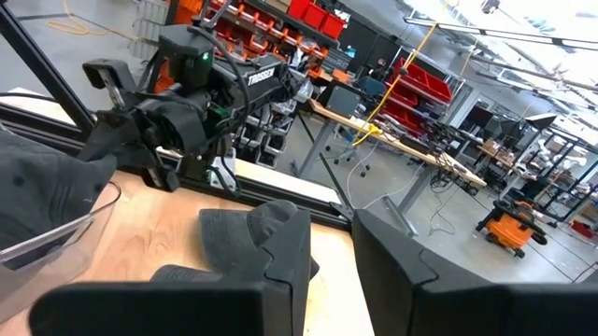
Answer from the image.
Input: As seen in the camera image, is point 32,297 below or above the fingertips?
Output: Point 32,297 appears below the fingertips in the camera image.
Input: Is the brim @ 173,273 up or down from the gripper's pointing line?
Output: The gripper should go down.
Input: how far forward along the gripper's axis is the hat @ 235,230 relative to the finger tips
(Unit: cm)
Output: 30.8 cm.
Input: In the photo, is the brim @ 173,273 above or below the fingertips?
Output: The brim @ 173,273 appears below the fingertips in the photo.
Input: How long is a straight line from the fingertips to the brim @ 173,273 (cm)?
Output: Estimated at 30.6 cm.
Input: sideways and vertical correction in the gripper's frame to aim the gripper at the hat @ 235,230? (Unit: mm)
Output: Go 111 mm to the left and 195 mm down.
